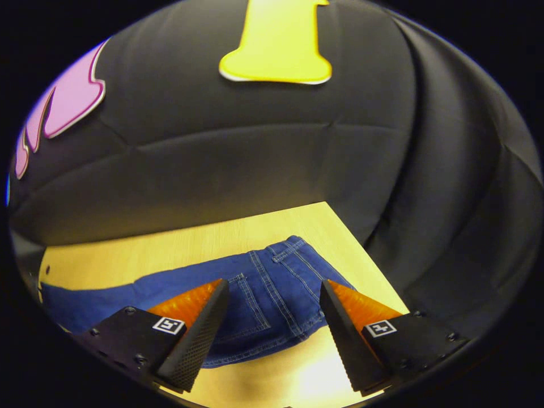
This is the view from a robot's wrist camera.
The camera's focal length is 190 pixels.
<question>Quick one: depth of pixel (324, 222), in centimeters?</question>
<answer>About 37.7 cm</answer>
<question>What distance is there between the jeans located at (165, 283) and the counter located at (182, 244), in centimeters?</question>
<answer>About 13.3 cm</answer>
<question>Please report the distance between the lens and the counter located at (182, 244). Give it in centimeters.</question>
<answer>About 34.8 cm</answer>
